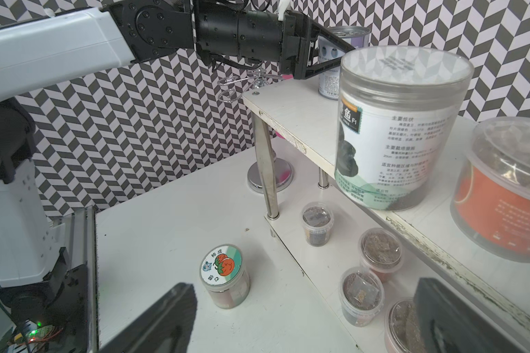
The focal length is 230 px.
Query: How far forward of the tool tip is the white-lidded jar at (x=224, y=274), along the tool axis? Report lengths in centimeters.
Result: 22.1 centimeters in the pointing direction.
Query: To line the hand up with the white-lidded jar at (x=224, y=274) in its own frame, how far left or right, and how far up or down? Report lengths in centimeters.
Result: The gripper should go 12.6 centimeters left and 27.9 centimeters down.
